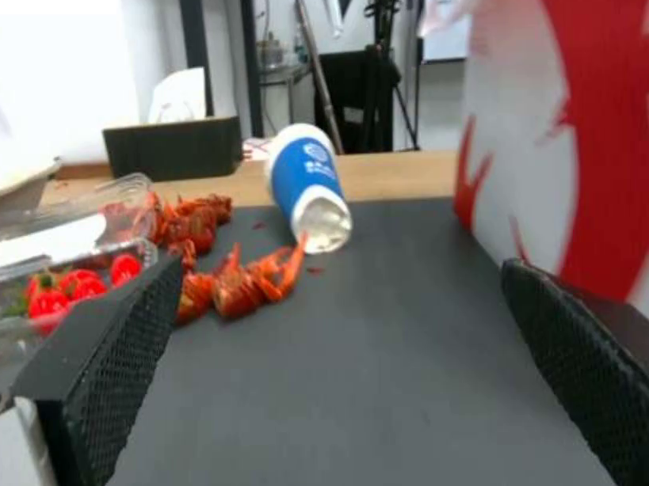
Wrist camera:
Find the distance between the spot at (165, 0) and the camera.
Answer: 85.7 cm
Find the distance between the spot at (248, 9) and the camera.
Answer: 124.7 cm
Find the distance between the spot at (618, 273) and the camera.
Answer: 20.0 cm
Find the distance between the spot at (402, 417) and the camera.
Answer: 22.6 cm
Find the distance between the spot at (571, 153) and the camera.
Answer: 22.5 cm
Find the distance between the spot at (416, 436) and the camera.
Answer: 21.5 cm
